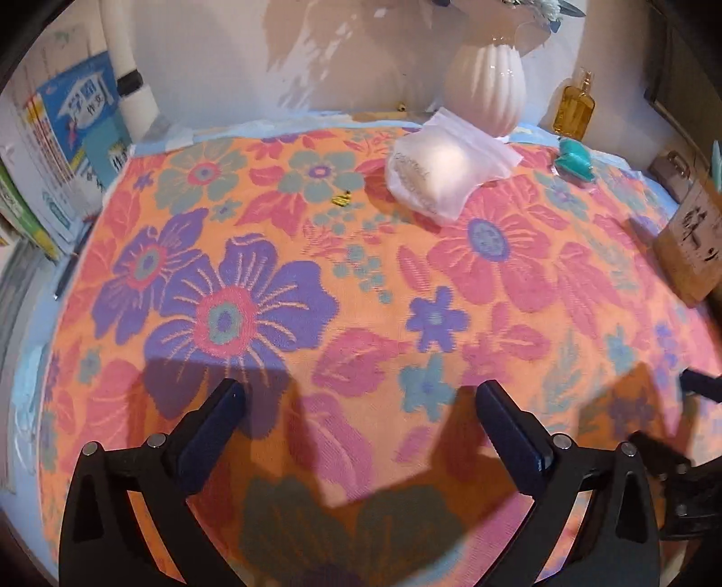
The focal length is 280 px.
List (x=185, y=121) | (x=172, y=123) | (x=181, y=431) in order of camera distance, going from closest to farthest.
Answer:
1. (x=181, y=431)
2. (x=172, y=123)
3. (x=185, y=121)

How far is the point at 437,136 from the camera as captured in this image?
0.542 ft

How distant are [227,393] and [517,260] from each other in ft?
0.562

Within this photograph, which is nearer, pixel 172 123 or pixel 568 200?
pixel 568 200

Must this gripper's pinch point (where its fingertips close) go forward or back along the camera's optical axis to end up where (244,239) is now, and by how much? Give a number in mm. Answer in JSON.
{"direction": "forward", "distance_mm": 32}

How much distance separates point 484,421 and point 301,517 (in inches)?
3.32

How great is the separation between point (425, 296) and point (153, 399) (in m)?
0.154

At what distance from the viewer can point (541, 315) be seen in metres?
0.130

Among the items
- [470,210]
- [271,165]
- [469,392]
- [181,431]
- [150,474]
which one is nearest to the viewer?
[150,474]

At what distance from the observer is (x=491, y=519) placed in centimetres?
8.0

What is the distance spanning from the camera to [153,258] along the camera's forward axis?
16.0 centimetres

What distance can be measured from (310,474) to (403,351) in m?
0.068

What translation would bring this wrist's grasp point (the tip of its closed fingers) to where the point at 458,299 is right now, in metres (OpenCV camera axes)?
(0.052, -0.036, 0.008)

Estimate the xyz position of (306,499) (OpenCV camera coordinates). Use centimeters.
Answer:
(-2.1, 7.9, 9.0)

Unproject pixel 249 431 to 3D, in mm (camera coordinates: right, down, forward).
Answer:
(-47, 56, 104)

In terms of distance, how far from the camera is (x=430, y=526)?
82mm

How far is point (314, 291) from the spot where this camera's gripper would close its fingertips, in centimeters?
4.7

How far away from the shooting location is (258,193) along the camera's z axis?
18.9 centimetres

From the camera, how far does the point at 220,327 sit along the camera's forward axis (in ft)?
0.429

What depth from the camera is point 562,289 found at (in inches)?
5.49

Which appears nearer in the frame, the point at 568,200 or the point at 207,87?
the point at 568,200

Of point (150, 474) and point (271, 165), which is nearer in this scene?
point (150, 474)

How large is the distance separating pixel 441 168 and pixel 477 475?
16.6cm

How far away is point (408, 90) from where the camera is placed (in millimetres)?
286

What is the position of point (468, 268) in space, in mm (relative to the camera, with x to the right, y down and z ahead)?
(63, -19, 149)

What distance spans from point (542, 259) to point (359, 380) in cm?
14.0

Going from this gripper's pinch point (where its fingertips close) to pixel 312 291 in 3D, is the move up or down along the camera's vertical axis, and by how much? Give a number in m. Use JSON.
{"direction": "up", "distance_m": 0.040}
